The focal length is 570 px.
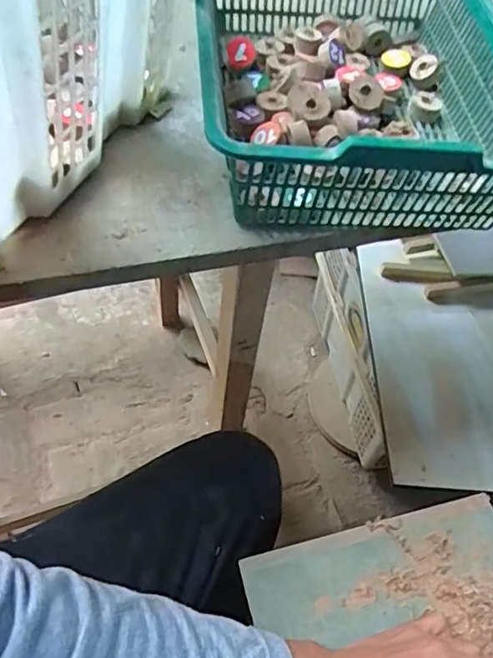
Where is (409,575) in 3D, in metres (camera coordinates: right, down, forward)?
(0.140, 0.210, 0.471)

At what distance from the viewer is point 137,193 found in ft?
1.336

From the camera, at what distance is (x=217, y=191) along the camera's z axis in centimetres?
41.8

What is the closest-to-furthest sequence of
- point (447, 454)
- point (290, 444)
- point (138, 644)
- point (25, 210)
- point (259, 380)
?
1. point (138, 644)
2. point (25, 210)
3. point (447, 454)
4. point (290, 444)
5. point (259, 380)

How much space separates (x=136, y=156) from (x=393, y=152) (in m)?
0.196

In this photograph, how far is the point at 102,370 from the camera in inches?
47.64

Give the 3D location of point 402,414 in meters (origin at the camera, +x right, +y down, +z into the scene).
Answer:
(0.231, 0.127, 0.828)

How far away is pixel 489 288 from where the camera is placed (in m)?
1.003

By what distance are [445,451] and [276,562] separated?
416 millimetres

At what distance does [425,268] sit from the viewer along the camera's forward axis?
1.015 m

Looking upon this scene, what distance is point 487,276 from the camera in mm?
995

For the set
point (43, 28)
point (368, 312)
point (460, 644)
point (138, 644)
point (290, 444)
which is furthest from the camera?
point (290, 444)

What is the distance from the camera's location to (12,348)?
1.238 m

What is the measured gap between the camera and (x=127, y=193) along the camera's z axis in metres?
0.406

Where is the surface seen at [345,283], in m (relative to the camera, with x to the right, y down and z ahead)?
(0.196, -0.087, 1.113)

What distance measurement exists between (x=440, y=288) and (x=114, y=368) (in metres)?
0.679

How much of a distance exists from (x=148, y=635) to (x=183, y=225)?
25.9cm

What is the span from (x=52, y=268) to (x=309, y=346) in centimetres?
96.1

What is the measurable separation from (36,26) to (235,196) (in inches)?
5.51

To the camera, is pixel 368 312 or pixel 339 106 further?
pixel 368 312

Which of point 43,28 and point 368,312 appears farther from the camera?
point 368,312

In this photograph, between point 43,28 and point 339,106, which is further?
point 339,106

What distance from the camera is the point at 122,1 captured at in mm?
345
